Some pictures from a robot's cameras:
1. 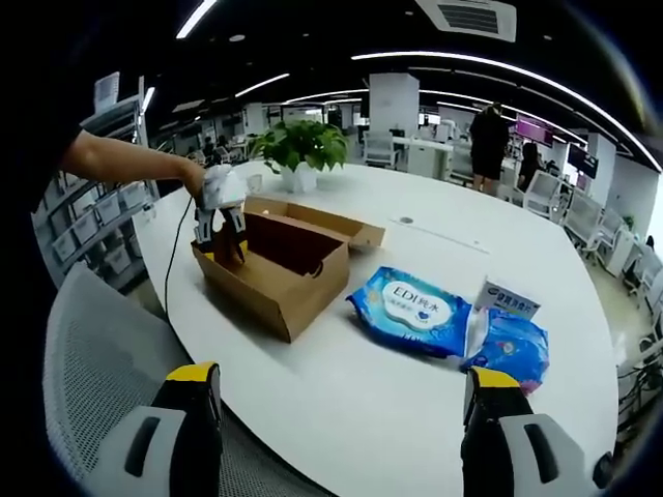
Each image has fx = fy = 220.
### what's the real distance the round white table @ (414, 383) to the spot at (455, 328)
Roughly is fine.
Straight line: 9 centimeters.

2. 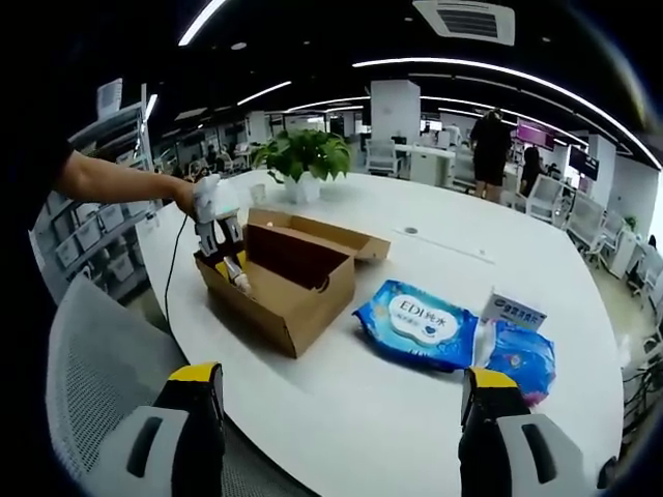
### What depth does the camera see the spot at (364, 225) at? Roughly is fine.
63 centimeters or so.

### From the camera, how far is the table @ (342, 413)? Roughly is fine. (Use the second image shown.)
22 centimeters.

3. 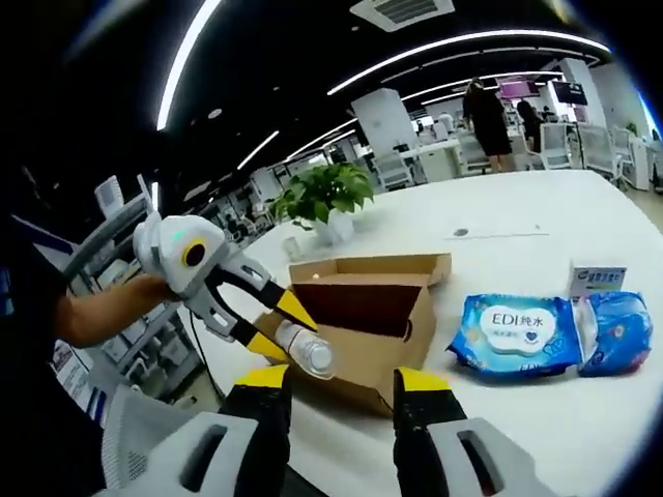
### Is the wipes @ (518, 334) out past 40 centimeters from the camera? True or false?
False

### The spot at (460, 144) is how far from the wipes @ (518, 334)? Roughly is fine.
~316 centimeters

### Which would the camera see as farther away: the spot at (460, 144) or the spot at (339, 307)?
The spot at (460, 144), by depth.

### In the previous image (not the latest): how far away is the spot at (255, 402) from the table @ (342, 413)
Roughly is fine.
About 11 centimeters, straight-line.

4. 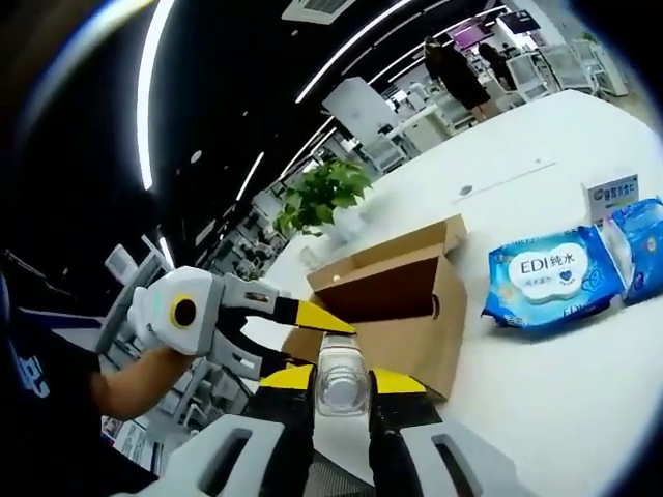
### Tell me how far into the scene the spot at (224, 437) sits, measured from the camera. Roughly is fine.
Looks like 4 centimeters.

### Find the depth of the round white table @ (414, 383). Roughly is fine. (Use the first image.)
I'd say 24 centimeters.

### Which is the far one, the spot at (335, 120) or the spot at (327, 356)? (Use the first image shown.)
the spot at (335, 120)

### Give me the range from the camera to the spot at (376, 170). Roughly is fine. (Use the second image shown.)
Depth: 319 centimeters.

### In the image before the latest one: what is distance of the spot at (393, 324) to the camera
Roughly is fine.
About 34 centimeters from the camera.

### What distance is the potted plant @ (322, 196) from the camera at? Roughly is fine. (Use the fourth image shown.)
Estimated at 70 centimeters.

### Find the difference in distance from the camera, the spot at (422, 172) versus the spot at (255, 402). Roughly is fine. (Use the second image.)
The spot at (422, 172) sits 262 centimeters further back.

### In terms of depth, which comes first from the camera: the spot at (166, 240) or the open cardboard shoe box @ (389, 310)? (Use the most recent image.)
The open cardboard shoe box @ (389, 310) is the nearer one.

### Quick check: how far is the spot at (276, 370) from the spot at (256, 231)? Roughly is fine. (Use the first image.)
About 32 centimeters.

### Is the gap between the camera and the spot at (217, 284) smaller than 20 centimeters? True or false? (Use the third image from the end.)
False

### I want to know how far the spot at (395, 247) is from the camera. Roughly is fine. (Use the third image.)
59 centimeters from the camera.

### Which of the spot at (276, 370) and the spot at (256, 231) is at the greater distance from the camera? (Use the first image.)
My answer is the spot at (256, 231).

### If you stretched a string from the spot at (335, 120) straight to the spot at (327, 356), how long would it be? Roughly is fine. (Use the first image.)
639 centimeters or so.

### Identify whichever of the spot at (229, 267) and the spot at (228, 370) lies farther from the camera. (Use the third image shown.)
The spot at (228, 370) sits farther back.

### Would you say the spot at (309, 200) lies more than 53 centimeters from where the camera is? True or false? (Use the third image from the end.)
True

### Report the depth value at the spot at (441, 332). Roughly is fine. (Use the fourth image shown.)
Looks like 20 centimeters.

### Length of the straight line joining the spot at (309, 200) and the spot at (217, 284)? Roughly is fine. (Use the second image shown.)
Best guess: 58 centimeters.

